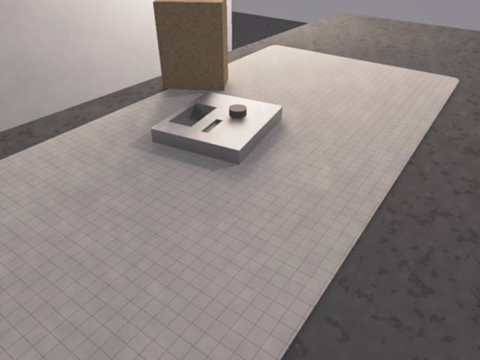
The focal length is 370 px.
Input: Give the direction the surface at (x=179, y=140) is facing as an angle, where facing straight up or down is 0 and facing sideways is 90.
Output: 90°.
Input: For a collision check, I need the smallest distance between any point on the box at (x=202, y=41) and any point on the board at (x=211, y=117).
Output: 1.6 inches.
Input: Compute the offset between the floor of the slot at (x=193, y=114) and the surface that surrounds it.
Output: 0.5 inches.
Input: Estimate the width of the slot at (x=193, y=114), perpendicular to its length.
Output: 1.0 inches.
